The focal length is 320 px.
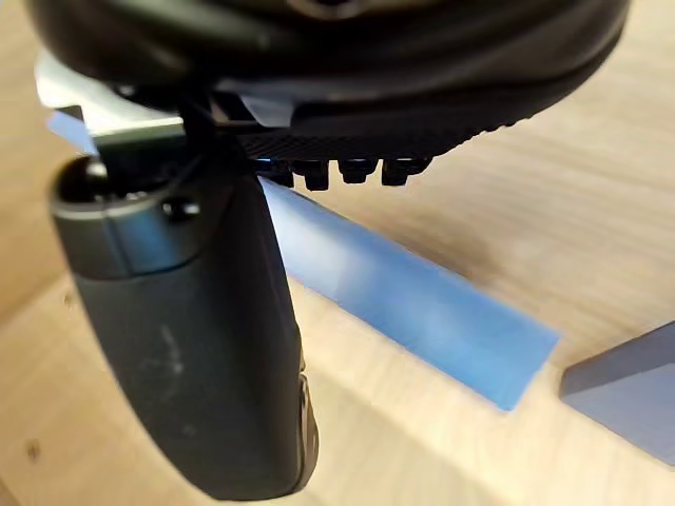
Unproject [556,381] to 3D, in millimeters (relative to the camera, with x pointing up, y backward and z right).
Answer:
(-113, -285, 191)

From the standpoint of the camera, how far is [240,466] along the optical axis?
2.93 inches

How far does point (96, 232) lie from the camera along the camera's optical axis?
0.04 m

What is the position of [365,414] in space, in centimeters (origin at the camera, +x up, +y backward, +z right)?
(-13.9, -27.7, 1.9)

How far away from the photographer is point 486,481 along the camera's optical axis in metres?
0.25

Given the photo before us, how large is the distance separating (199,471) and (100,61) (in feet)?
0.27

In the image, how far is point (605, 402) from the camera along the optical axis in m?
0.24

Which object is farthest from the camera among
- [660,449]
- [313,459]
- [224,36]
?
[660,449]

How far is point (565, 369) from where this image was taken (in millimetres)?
285

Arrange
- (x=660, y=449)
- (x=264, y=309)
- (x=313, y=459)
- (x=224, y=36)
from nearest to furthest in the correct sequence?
(x=224, y=36), (x=264, y=309), (x=313, y=459), (x=660, y=449)

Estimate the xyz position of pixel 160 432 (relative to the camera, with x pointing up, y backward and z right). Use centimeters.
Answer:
(-3.6, -6.4, -3.7)

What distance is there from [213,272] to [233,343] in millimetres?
15

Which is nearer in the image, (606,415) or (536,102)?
(536,102)

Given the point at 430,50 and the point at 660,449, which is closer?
the point at 430,50

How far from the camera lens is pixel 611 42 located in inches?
2.32

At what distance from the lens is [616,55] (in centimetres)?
11.8

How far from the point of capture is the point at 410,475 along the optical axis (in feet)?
0.84

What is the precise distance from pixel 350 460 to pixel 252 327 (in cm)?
25.5

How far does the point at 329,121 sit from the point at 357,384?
27.2 centimetres

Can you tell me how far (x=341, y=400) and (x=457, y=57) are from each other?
0.933ft

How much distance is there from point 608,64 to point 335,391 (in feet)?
0.92

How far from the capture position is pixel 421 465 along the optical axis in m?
0.26

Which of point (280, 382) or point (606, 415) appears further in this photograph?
point (606, 415)
